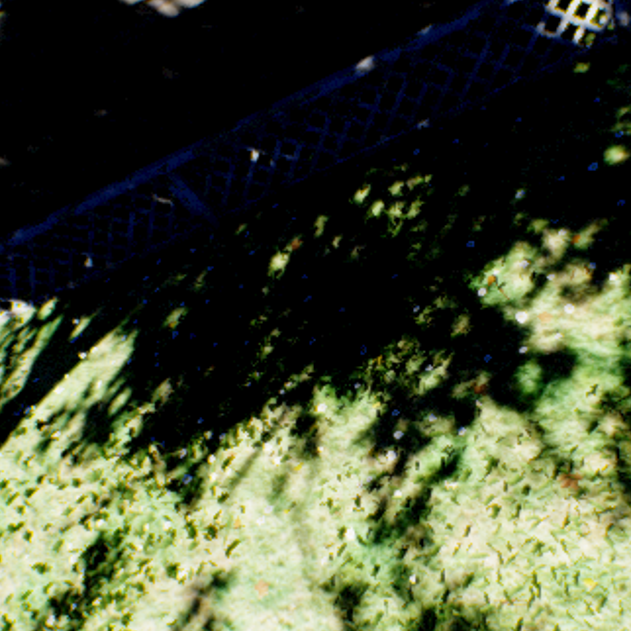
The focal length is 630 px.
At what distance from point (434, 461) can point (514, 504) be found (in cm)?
72

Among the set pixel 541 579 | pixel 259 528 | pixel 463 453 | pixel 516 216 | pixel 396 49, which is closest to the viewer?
pixel 541 579

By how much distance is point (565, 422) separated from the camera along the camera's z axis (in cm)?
422

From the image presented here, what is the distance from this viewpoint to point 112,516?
5.97m

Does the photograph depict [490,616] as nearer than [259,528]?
Yes

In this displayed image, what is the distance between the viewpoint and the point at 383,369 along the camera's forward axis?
5293mm

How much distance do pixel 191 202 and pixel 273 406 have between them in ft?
9.87

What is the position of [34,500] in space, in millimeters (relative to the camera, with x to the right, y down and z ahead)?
(-2734, 1885, 6649)

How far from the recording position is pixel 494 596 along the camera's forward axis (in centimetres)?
381

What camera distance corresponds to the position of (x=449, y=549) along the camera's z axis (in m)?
4.14

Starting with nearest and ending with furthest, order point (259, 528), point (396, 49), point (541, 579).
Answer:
point (541, 579)
point (259, 528)
point (396, 49)

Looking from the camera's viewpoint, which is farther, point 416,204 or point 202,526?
point 416,204

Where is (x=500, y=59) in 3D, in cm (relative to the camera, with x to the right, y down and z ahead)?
(195, -260, 640)

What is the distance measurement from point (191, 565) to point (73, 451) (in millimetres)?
2231

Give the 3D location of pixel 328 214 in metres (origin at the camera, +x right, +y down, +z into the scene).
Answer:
(0.20, -1.07, 6.98)

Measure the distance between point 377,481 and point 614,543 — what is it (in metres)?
1.80

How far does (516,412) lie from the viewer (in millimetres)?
4469

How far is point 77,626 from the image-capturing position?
17.8ft

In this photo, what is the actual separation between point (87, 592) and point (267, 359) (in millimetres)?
2517

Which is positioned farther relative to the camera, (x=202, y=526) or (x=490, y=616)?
(x=202, y=526)

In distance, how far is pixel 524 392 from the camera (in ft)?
14.9

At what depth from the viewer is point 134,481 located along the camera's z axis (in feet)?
20.0

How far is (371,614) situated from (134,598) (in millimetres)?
2179
